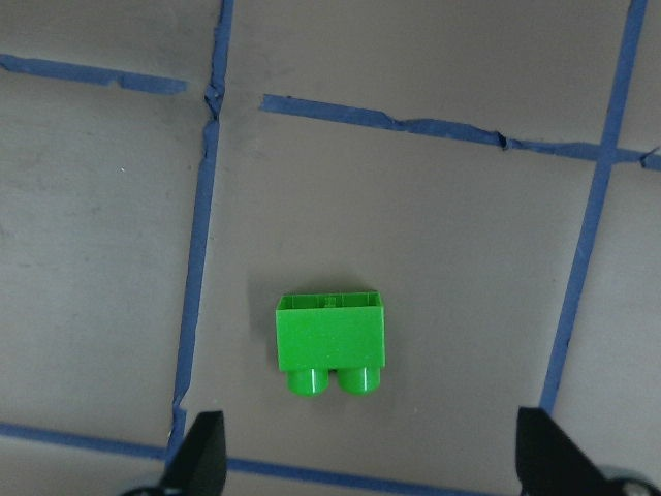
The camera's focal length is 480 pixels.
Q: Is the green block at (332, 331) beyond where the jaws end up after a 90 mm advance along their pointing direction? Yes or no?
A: yes
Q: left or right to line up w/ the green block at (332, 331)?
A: In this image, the green block at (332, 331) sits on the gripper's left.
